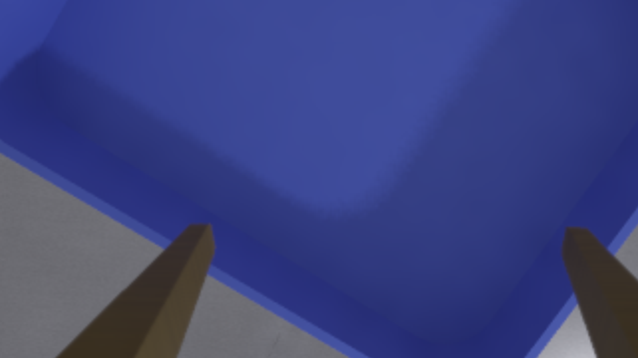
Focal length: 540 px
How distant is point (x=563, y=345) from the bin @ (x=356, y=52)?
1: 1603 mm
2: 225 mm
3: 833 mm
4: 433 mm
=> 2
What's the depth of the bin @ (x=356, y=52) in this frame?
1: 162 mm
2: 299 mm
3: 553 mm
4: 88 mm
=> 2
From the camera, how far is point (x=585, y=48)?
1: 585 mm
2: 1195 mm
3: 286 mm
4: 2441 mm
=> 3
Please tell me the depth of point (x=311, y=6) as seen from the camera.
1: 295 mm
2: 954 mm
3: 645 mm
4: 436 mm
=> 1
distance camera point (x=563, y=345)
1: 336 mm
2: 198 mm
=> 1
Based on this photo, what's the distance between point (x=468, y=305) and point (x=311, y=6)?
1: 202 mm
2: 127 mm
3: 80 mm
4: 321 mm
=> 1
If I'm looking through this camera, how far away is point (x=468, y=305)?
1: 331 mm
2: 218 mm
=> 1
